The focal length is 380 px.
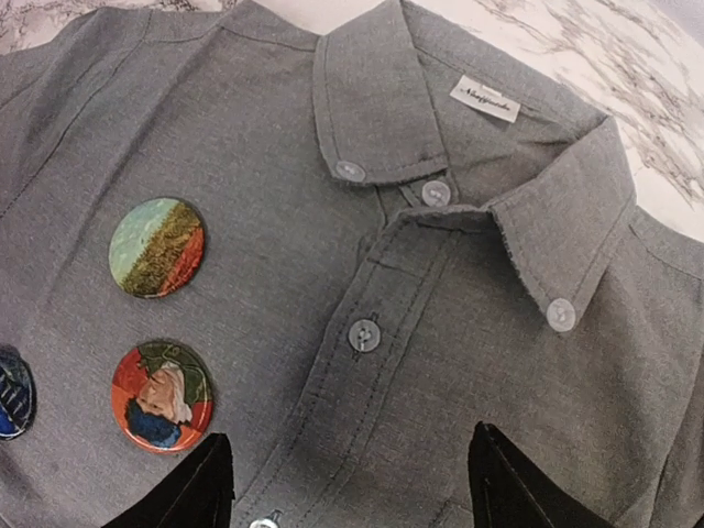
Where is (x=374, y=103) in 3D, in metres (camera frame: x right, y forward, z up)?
(0.014, 0.161, 0.071)

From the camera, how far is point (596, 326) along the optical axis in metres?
0.130

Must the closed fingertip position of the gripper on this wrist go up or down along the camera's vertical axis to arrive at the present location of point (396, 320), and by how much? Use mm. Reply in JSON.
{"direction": "up", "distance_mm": 30}

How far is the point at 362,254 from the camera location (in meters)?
0.145

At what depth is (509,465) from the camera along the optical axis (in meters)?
0.070

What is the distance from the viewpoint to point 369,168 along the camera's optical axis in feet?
0.498

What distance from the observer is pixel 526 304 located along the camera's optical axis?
140 millimetres

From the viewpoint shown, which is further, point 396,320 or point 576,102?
point 576,102

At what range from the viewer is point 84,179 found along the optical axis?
0.153 m

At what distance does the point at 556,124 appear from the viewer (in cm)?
16.0

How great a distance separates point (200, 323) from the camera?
0.451ft

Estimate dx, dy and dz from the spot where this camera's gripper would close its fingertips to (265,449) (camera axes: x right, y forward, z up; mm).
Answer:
(-29, 32, -17)

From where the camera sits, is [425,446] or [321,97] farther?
[321,97]

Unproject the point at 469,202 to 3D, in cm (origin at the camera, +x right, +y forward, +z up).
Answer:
(5.2, 15.0, 2.4)

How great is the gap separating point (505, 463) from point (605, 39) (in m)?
0.273

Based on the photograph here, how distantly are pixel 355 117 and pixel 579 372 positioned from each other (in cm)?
14.5

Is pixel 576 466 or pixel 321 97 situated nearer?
pixel 576 466

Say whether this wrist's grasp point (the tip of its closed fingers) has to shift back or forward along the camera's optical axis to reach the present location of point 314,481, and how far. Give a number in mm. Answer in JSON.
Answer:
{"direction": "forward", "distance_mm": 29}

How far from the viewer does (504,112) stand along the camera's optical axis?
0.537 ft

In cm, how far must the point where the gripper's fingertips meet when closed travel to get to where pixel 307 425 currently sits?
3.7

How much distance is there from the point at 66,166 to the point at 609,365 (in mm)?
267

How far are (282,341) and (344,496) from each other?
6.3cm

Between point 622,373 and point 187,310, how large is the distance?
17.5cm

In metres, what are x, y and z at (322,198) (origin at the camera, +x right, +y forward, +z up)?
(-0.008, 0.150, 0.025)

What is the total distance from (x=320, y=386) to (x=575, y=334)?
0.348 ft
